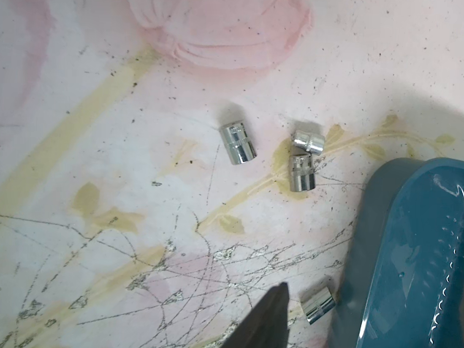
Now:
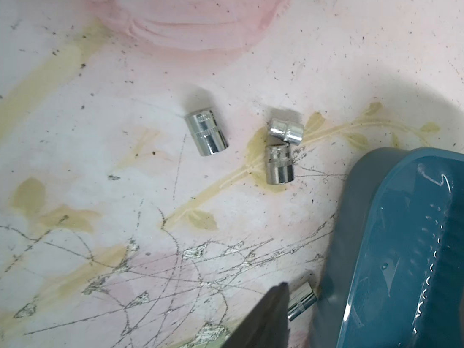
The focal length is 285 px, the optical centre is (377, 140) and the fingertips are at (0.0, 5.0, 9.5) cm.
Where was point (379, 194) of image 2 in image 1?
[396, 203]
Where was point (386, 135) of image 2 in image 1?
[402, 146]
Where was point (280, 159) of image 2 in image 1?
[302, 168]
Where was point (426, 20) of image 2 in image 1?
[439, 36]
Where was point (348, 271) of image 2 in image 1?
[366, 278]
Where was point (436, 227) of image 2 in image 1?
[452, 238]
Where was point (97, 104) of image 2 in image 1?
[145, 118]
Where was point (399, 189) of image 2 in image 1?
[415, 199]
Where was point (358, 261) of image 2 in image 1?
[375, 268]
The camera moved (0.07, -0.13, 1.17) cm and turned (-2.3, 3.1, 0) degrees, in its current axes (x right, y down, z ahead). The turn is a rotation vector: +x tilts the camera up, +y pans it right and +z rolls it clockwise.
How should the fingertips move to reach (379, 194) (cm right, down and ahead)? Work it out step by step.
In image 1: (396, 203)
Lens distortion: small
Corrected for the turn = (396, 203) rotated by (2.3, -3.1, 0) degrees = (380, 191)
Shift in y = 191 − 194 = -3 px, too small to triangulate
Depth ≈ 19.3 cm
Right of the camera ≈ 0.2 cm
Down from the camera ≈ 3.4 cm
From the fingertips = (right, down, depth) − fingertips = (0.2, 3.4, 19.3) − (0.0, 5.0, 9.5) = (0.2, -1.6, 9.8) cm
Between the fingers? no
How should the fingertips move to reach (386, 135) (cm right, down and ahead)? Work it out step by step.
In image 1: (402, 146)
Lens distortion: small
Corrected for the turn = (402, 146) rotated by (2.3, -3.1, 0) degrees = (387, 135)
Shift in x = 387 − 386 = 1 px, too small to triangulate
Depth ≈ 27.1 cm
Right of the camera = (x − centre x) × depth ÷ focal length = (386 − 377) × 27.1 ÷ 285 = 0.9 cm
Down from the camera = (y − centre y) × depth ÷ focal length = (135 − 140) × 27.1 ÷ 285 = -0.5 cm
From the fingertips = (right, down, depth) − fingertips = (0.9, -0.5, 27.1) − (0.0, 5.0, 9.5) = (0.9, -5.5, 17.6) cm
Between the fingers? no
